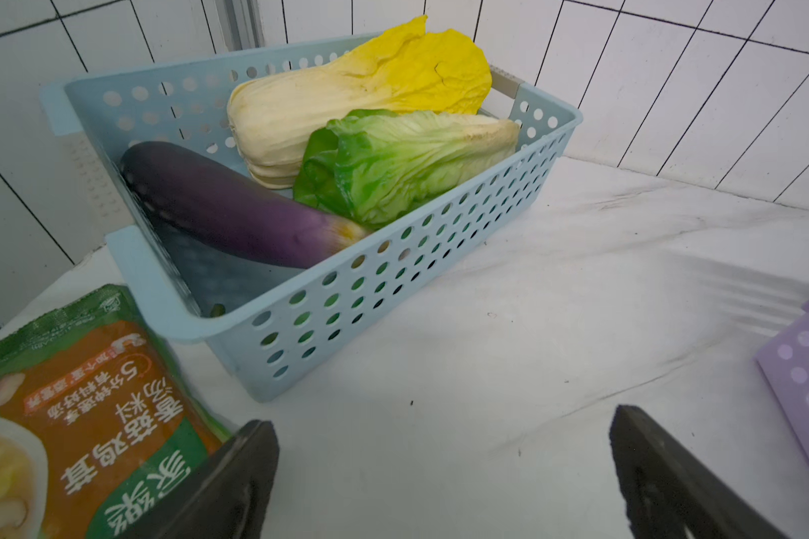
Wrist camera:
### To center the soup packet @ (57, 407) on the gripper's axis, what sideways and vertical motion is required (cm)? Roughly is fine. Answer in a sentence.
Move the gripper 15 centimeters to the left and 4 centimeters down.

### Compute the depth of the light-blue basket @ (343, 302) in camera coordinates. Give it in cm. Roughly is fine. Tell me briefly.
Somewhere near 16 centimeters.

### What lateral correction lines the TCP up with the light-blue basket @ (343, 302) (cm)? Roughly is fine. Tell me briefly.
Should be 4 centimeters to the left.

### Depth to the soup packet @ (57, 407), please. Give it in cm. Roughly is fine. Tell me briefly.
About 14 centimeters from the camera.

